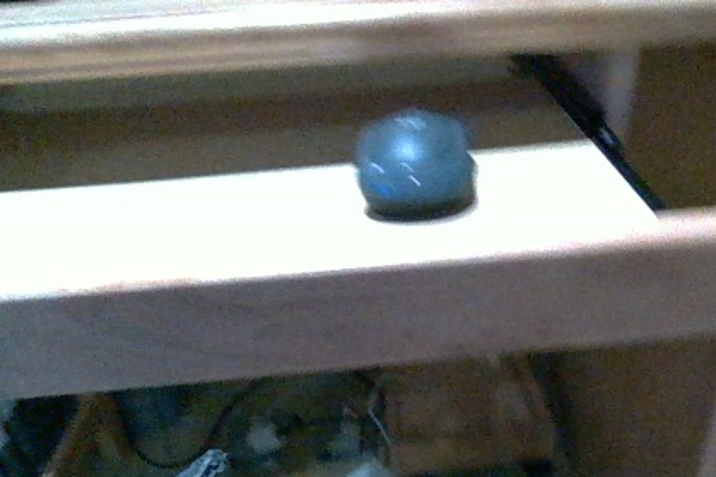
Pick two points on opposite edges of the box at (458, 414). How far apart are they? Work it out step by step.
True size ≈ 25.7 cm
Endpoints: (386, 425), (548, 402)
Size in pixels = √((548 - 386)² + (425 - 402)²) = 164 px
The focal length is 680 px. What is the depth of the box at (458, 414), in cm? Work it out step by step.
Distance from the camera = focal length · true size / size in pixels = 680 · 25.7 / 164 = 106.6 cm
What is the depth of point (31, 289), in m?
0.238
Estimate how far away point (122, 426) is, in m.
1.142
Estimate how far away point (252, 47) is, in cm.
34.8
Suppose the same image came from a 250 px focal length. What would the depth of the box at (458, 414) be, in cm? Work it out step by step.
Distance from the camera = focal length · true size / size in pixels = 250 · 25.7 / 164 = 39.2 cm
